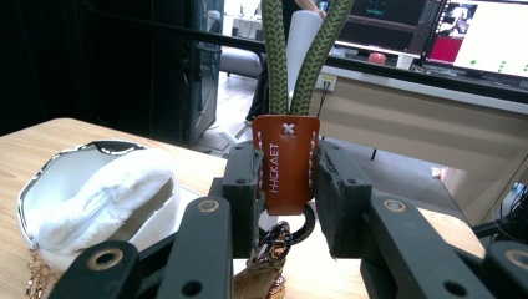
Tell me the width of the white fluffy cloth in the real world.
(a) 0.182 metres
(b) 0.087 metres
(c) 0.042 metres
(c)
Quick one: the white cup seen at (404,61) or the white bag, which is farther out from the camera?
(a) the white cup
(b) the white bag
(a)
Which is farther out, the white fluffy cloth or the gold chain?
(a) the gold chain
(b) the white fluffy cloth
(a)
